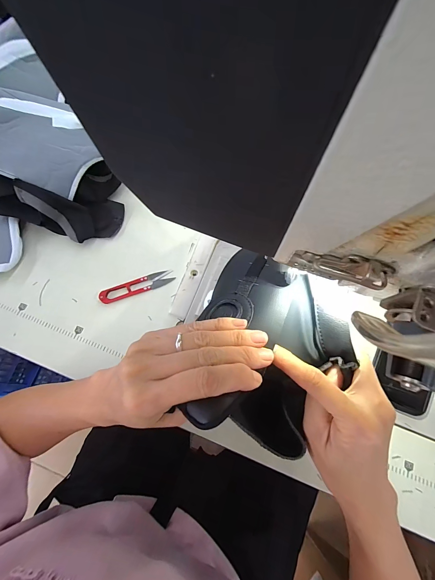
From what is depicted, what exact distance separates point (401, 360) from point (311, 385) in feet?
0.329

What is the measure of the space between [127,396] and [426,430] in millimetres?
414

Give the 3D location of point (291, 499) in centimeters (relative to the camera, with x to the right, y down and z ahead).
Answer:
(12.2, 34.6, 45.8)

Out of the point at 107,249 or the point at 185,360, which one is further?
the point at 107,249

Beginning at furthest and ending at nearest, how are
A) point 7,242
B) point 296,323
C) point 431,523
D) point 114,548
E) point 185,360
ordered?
point 7,242 > point 431,523 > point 114,548 > point 296,323 > point 185,360

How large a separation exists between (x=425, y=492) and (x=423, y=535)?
0.046 m

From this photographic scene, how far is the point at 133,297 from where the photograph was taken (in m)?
0.445

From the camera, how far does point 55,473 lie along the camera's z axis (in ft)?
1.670

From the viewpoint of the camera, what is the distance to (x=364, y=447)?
188 millimetres

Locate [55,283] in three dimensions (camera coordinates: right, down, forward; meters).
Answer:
(-0.259, -0.010, 0.445)

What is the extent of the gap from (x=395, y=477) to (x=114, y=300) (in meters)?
0.463

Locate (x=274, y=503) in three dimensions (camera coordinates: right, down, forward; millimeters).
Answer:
(94, 355, 463)

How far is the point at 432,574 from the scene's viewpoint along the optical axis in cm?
61.6

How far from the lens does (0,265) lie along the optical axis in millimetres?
429

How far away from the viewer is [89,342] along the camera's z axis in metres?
0.421

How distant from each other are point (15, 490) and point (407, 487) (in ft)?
1.495

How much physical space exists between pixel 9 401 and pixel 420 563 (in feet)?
3.028

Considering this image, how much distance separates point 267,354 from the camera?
0.218 m

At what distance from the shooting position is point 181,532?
41.2cm

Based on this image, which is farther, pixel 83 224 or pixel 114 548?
pixel 83 224

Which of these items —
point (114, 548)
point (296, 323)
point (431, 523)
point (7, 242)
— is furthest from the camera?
point (7, 242)

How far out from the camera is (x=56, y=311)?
434mm

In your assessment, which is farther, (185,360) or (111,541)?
(111,541)
